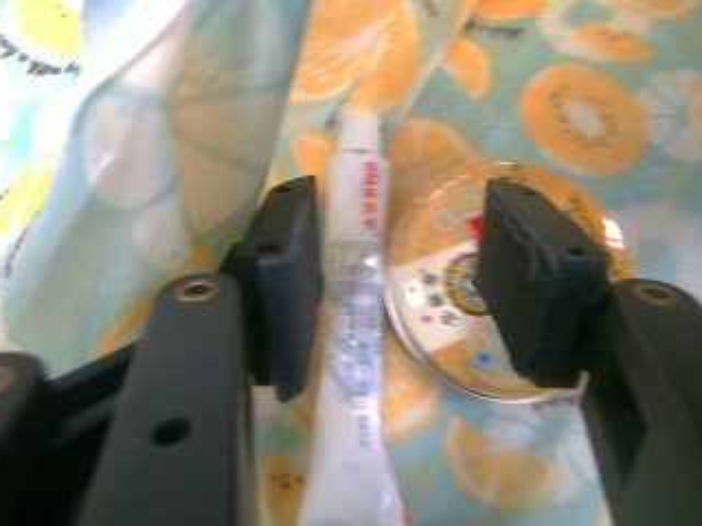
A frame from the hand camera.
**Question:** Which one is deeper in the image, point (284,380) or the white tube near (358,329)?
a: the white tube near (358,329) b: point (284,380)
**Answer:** a: the white tube near (358,329)

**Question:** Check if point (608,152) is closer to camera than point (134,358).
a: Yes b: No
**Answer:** b: No

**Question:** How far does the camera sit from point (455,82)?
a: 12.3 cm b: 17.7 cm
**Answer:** b: 17.7 cm

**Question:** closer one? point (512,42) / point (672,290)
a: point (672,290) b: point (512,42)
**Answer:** a: point (672,290)

